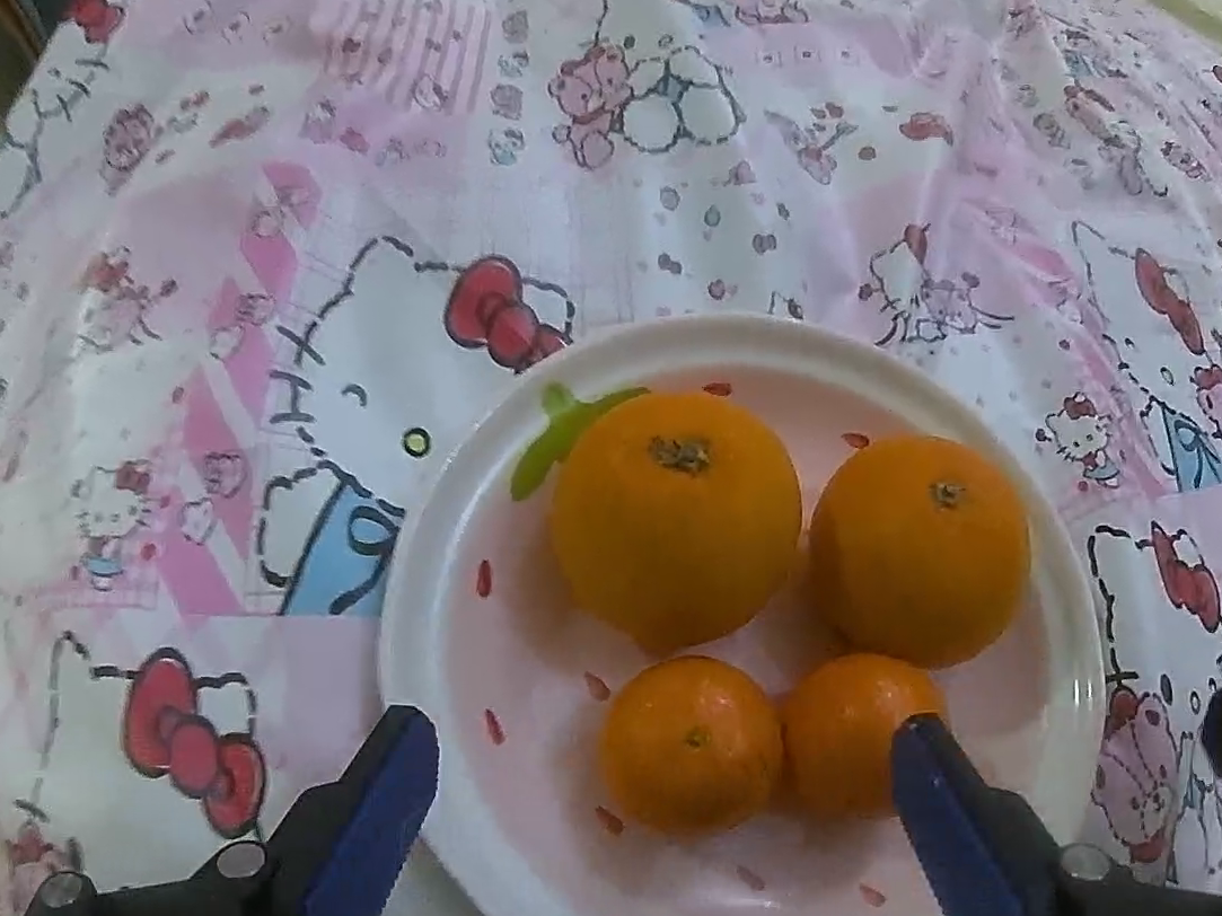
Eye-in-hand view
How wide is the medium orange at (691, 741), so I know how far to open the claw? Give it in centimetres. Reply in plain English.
To fit around the medium orange at (691, 741), the fingers should spread 4.2 centimeters.

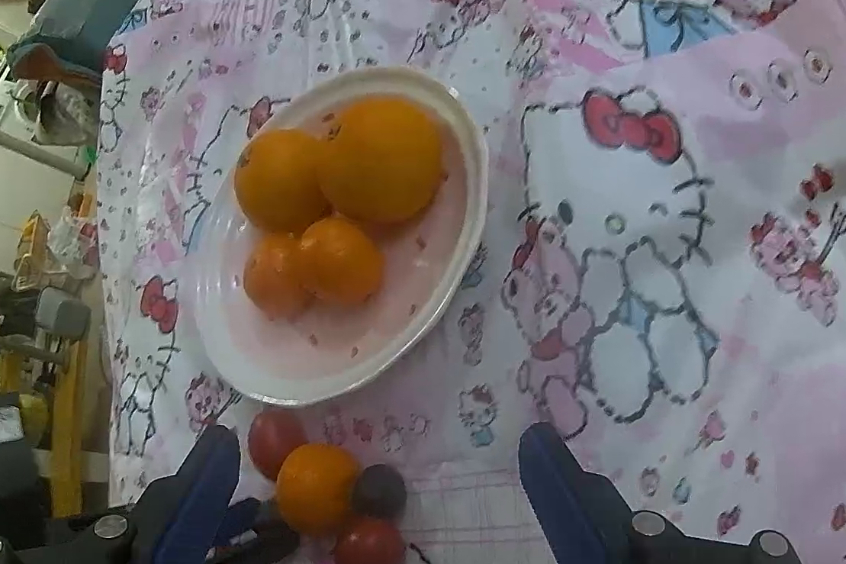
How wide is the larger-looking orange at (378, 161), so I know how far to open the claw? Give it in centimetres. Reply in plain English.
To fit around the larger-looking orange at (378, 161), the fingers should spread 5.8 centimeters.

